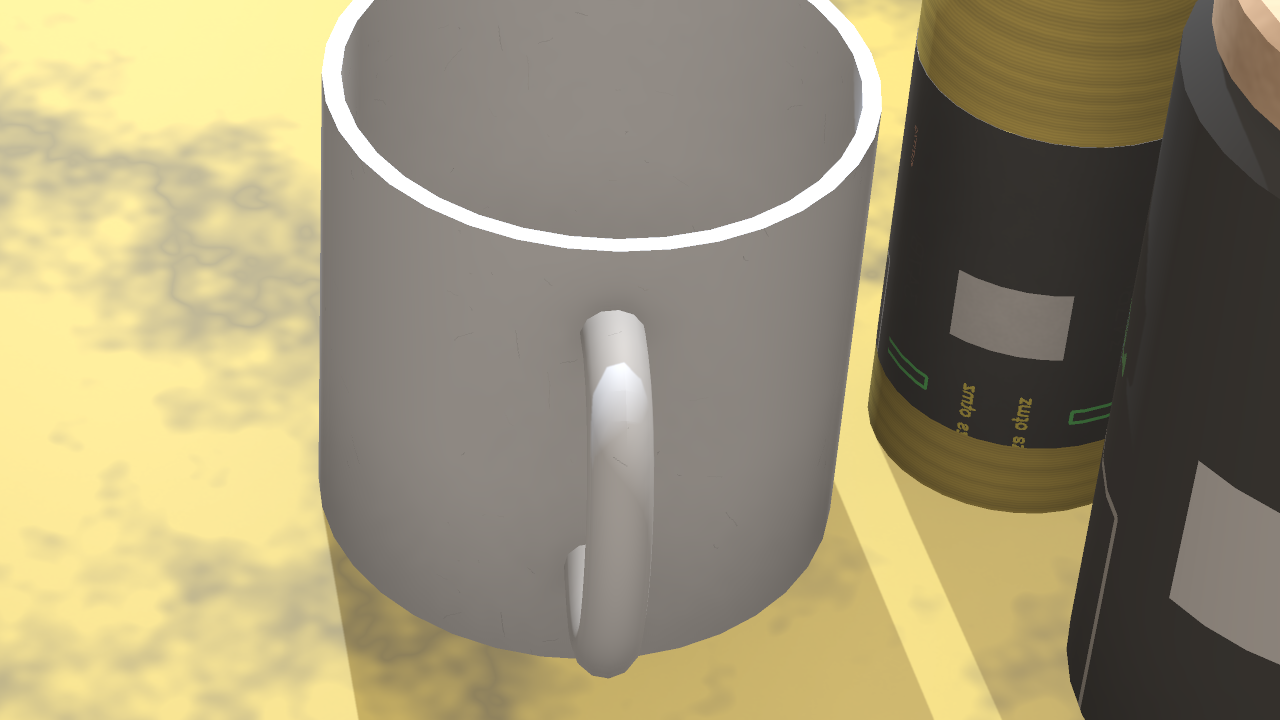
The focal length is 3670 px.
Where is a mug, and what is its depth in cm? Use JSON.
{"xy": [588, 326], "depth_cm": 55.0}
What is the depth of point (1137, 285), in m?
0.549
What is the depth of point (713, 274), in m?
0.551
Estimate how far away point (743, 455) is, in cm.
58.0
